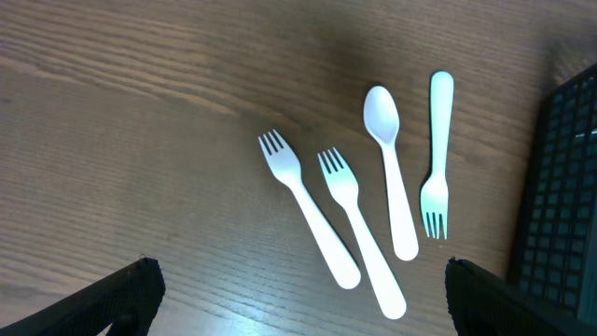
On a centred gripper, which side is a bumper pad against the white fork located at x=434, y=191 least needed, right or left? Left
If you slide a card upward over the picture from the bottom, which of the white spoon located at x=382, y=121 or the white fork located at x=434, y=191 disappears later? The white spoon
